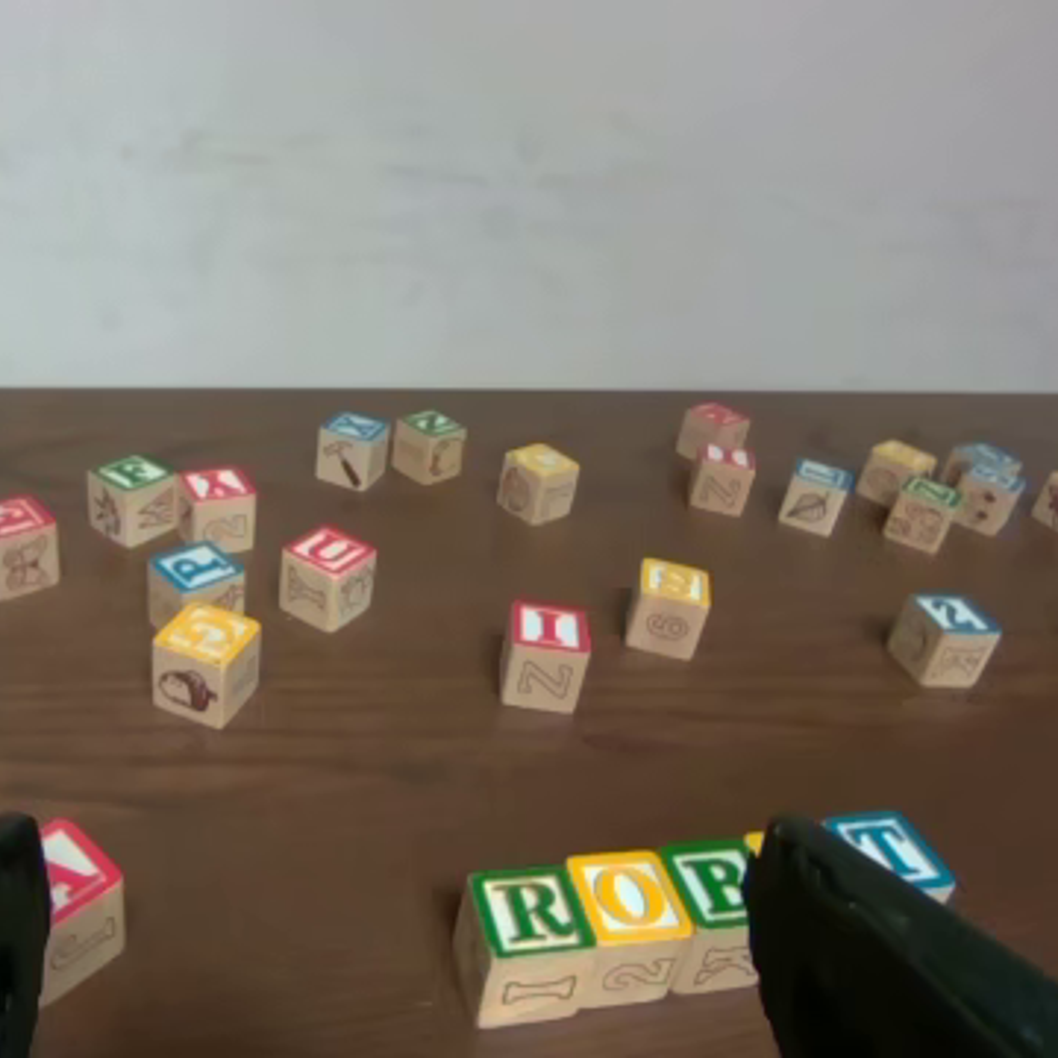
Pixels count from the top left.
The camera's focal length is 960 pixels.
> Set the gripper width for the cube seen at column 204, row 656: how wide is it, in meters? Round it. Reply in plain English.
The width across the cube seen at column 204, row 656 works out to 0.04 m.
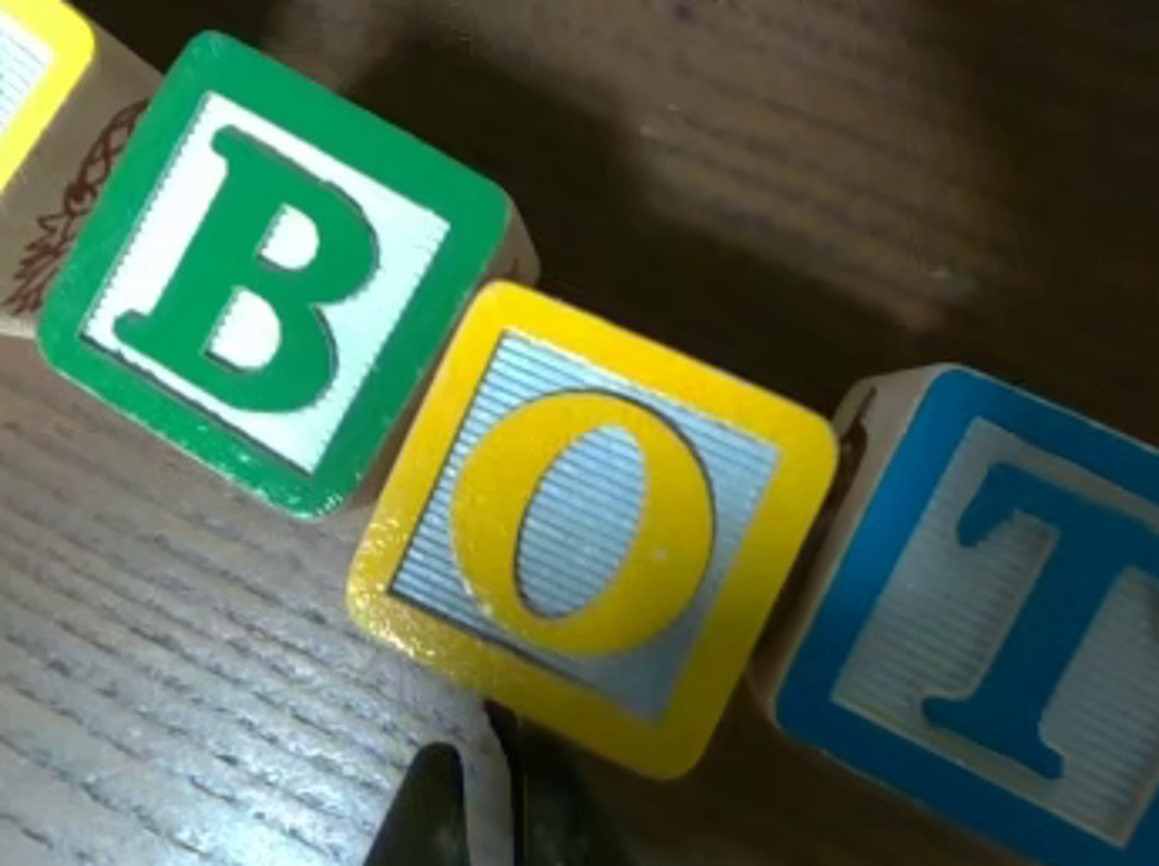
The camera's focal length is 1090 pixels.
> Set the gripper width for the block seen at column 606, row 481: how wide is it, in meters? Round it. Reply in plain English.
The width across the block seen at column 606, row 481 works out to 0.03 m.
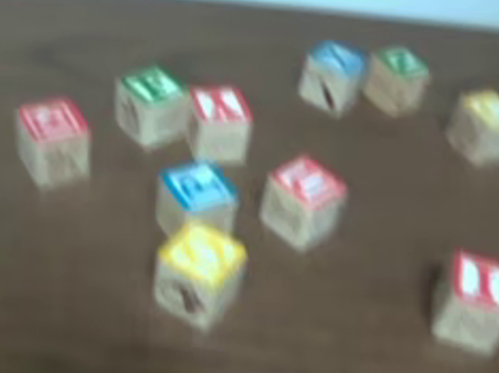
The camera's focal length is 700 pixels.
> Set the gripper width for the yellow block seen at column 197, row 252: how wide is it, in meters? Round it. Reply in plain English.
The width across the yellow block seen at column 197, row 252 works out to 0.03 m.
